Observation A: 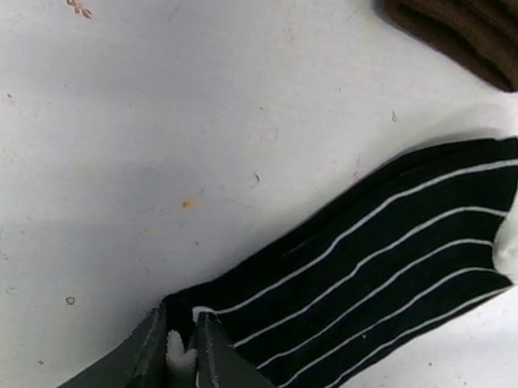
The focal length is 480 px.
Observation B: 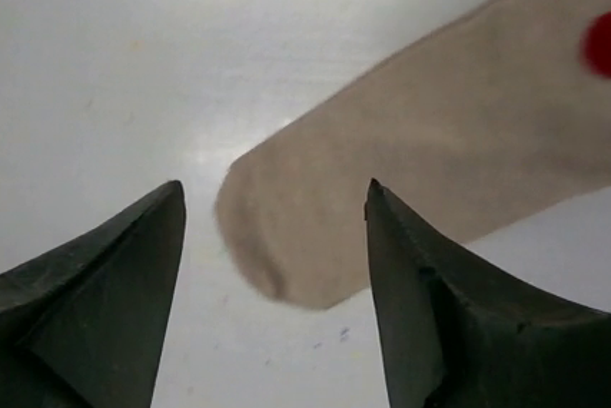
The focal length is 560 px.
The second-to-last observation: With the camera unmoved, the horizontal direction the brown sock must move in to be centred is left.
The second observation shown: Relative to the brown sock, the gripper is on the left.
